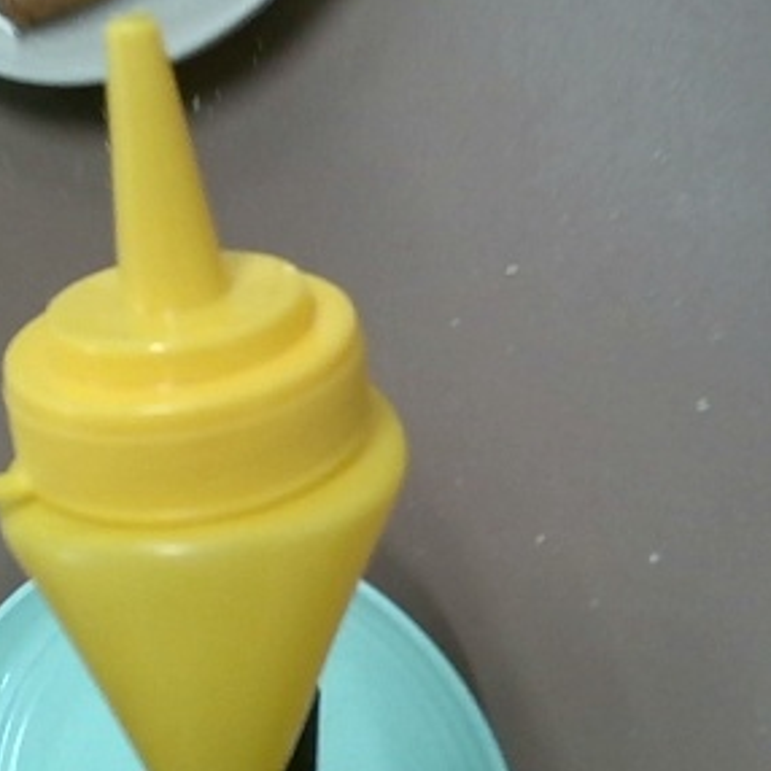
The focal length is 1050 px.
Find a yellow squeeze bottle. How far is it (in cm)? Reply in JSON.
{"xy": [208, 443], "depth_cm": 8.9}
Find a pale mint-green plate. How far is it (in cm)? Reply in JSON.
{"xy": [22, 737], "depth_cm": 34.5}
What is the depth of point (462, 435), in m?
0.321
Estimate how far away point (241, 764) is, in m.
0.104
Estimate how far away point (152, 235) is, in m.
0.094
